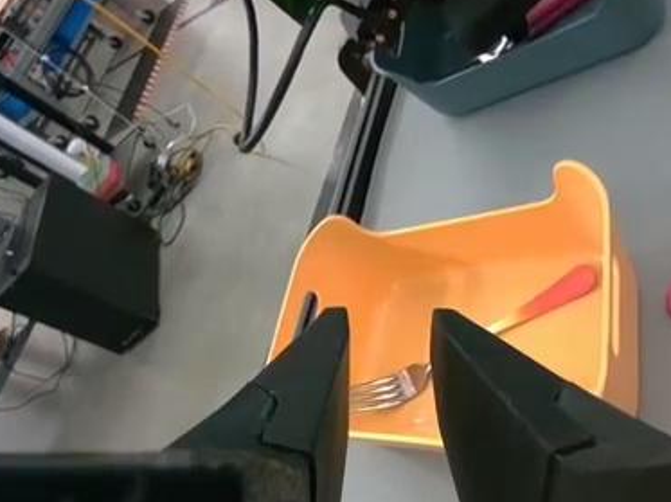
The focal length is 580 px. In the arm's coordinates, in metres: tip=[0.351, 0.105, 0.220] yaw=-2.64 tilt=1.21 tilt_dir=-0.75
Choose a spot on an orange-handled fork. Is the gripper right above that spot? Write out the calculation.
Orange-handled fork: at (554, 295)
Going straight down, the gripper lands: below the image
Error right in the image ≈ -0.028 m
Error up in the image ≈ 0.141 m
Image right, in the arm's axes = (cos(yaw), sin(yaw)) = (cos(-2.64), sin(-2.64)) = (-0.877, -0.481)
Image up, in the arm's axes = (-sin(yaw), cos(yaw)) = (0.481, -0.877)
Move = error right × image right + error up × image up = -0.028 × (-0.877, -0.481) + 0.141 × (0.481, -0.877) = (0.092, -0.110) m
Goal = tip + move = (0.351, 0.105) + (0.092, -0.110) = (0.443, -0.005) m
Distance to move = √(0.092² + (-0.110)²) = 0.143 m
Lined up (within 0.02 m)? 0.143 ≥ 0.02, so no
